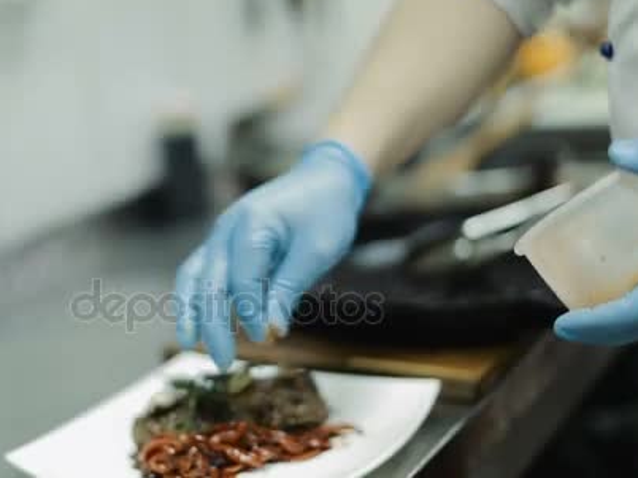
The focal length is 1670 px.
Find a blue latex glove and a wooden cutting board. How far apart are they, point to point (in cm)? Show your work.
Blue latex glove: at (270, 251), depth ≈ 119.1 cm
Wooden cutting board: at (391, 361), depth ≈ 126.0 cm
Difference across the image ≈ 12.6 cm
Depth difference = 126.0 - 119.1 = 6.9 cm
Distance = sqrt(difference across the image^2 + depth difference^2) = sqrt(12.6^2 + 6.9^2) = 14.4 cm
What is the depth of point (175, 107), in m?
1.694
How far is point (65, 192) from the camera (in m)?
1.583
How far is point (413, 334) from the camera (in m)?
1.271
